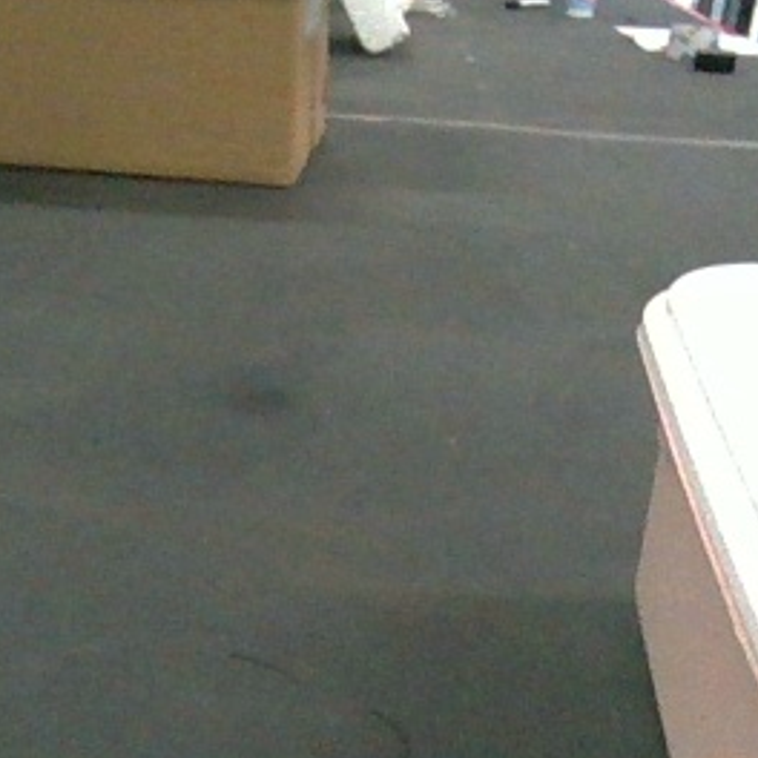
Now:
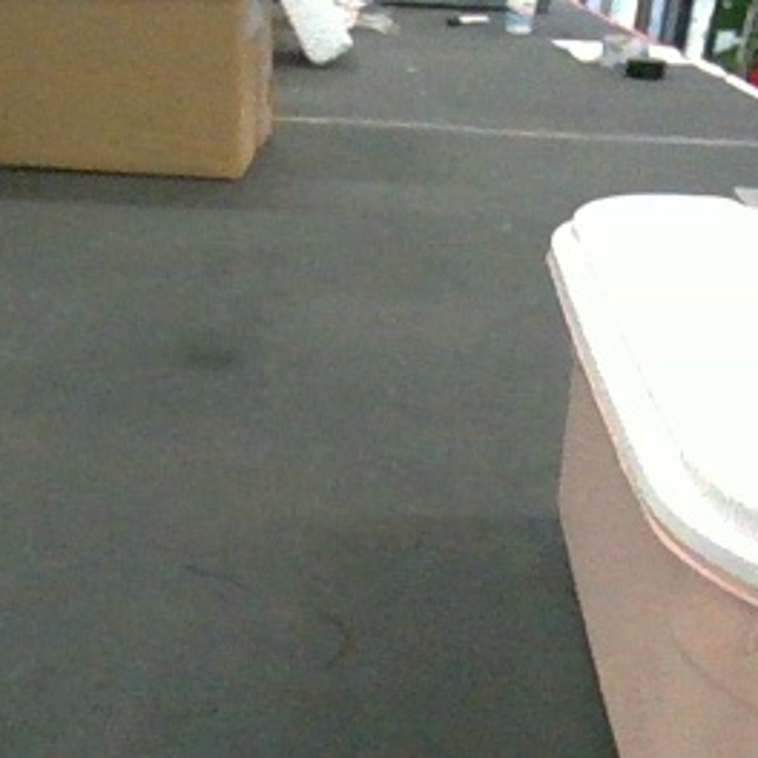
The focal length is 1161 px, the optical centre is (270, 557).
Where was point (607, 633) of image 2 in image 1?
out of view
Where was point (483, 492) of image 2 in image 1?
[550, 566]
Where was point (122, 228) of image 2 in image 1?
[169, 242]
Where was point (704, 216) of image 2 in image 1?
out of view
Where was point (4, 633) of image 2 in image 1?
[37, 730]
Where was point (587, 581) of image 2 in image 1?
[668, 695]
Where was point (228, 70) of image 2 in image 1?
[283, 74]
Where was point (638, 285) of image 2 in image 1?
[744, 389]
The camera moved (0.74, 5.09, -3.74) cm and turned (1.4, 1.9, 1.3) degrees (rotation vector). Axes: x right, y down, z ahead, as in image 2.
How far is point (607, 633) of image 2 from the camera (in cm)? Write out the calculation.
Same point in image 1: out of view, so can't triangulate
Estimated depth ≈ 44.4 cm
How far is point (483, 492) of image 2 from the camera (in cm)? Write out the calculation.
Same point in image 1: (550, 566)
Lens distortion: small
Corrected for the turn = (550, 566) rotated by (-1.4, -1.9, -1.3) degrees = (510, 588)
Parallax in y = 588 - 492 = 96 px
Pixels from centre = 588 - 557 = 31 px
Depth = (focal length * move down - pixels from centre * move ahead) / parallax = (1161 * 5.09 - 31 * (-3.74)) / 96 = (5909.49 - (-115.94)) / 96 = 6025.43 / 96 = 62.8 cm
